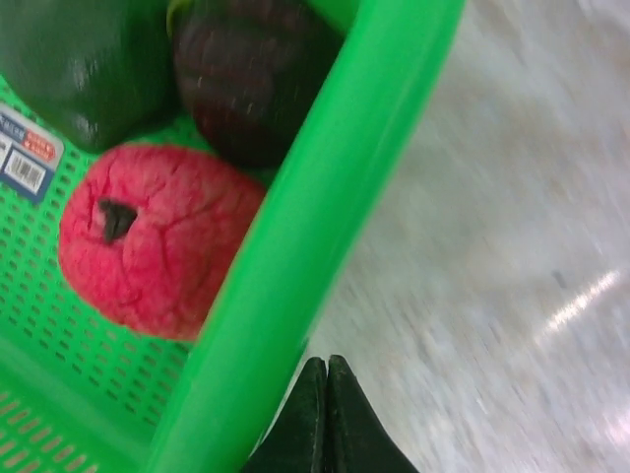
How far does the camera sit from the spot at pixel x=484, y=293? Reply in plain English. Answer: Around 139 millimetres.
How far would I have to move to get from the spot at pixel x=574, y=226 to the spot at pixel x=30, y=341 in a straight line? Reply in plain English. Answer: The distance is about 231 millimetres.
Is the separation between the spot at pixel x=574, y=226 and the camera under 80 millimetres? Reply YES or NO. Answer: NO
